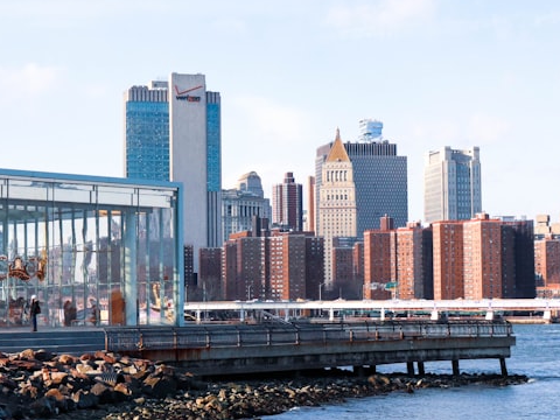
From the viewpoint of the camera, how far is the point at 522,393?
2266 inches

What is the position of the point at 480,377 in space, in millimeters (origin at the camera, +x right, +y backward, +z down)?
(10783, -63365, 9062)

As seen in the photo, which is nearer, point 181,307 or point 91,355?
point 91,355

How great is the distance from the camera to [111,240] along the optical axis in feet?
187

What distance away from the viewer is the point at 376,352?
5839 cm

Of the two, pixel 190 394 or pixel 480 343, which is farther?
pixel 480 343

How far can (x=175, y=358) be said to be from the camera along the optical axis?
4768 cm

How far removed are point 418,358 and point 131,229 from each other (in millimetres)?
16515

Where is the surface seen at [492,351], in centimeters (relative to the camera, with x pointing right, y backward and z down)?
(1168, -6457, 781)

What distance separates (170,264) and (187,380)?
15.0 metres

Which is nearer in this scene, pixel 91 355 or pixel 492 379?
pixel 91 355

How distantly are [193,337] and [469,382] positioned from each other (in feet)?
62.4

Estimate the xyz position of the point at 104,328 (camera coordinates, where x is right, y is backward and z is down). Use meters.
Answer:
(-8.23, -53.88, 5.56)

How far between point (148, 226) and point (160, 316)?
4598 mm

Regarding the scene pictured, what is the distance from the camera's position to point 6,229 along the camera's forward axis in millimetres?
54311

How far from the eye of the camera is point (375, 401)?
4927 centimetres

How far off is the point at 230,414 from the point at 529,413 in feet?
45.6

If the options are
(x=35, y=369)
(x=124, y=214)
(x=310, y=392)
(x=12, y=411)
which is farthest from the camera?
(x=124, y=214)

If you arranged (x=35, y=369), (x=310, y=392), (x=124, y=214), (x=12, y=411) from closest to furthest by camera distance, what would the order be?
(x=12, y=411), (x=35, y=369), (x=310, y=392), (x=124, y=214)

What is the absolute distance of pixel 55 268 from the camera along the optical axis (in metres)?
55.3

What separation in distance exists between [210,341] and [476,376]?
20053 millimetres

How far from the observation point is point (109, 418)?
35239mm

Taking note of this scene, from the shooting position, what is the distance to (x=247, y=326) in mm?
63754
